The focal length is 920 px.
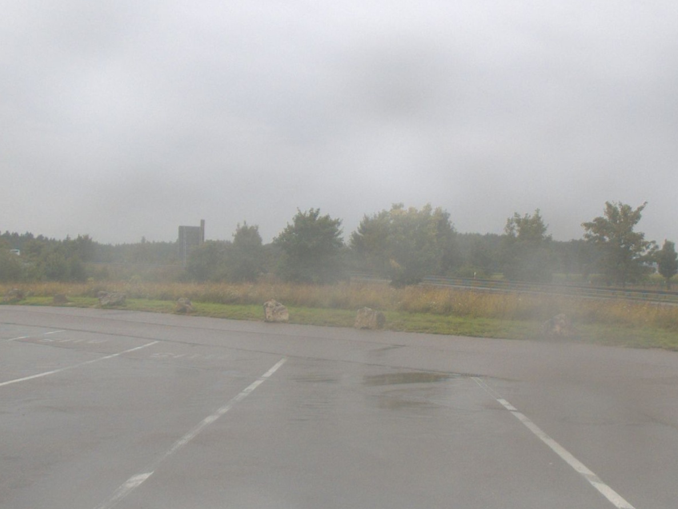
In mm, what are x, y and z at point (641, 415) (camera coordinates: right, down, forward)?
(3583, 1815, 10846)

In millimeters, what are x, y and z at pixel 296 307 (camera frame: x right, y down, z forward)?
(-1566, 1824, 33472)

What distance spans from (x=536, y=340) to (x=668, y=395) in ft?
32.5

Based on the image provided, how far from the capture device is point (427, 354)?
64.5 ft

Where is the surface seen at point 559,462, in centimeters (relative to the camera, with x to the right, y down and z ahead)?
(193, 174, 804)

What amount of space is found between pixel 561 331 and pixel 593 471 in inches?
608

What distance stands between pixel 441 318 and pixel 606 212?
1976 inches

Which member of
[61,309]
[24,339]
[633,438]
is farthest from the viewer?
[61,309]

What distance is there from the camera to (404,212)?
210ft

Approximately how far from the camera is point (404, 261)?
2508 inches

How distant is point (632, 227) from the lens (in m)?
72.4

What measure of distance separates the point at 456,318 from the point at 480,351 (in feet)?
24.0

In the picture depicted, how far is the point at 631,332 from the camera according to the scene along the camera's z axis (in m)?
22.6

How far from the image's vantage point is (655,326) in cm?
2348

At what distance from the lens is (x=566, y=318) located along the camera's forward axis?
74.3 ft

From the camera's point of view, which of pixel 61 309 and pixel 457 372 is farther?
pixel 61 309

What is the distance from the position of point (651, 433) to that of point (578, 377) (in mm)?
6085

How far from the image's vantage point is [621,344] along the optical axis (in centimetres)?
2136

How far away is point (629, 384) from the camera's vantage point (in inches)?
556

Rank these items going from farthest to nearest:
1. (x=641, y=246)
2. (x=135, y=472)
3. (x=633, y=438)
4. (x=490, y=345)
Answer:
(x=641, y=246) > (x=490, y=345) > (x=633, y=438) > (x=135, y=472)

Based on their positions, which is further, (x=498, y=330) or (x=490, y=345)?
(x=498, y=330)

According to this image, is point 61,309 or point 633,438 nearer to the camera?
point 633,438

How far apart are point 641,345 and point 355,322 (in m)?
9.39
